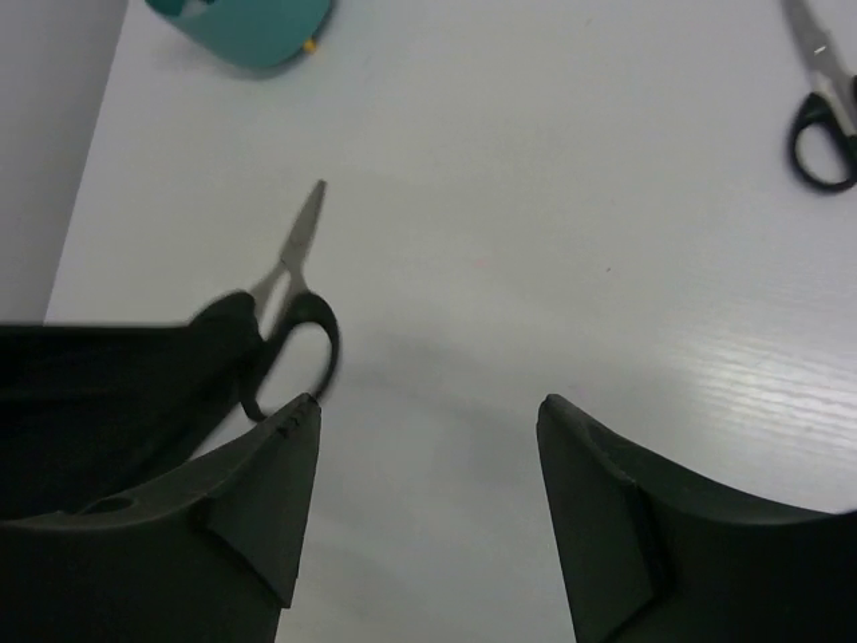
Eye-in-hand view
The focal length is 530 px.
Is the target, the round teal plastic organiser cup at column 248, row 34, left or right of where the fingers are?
Left.

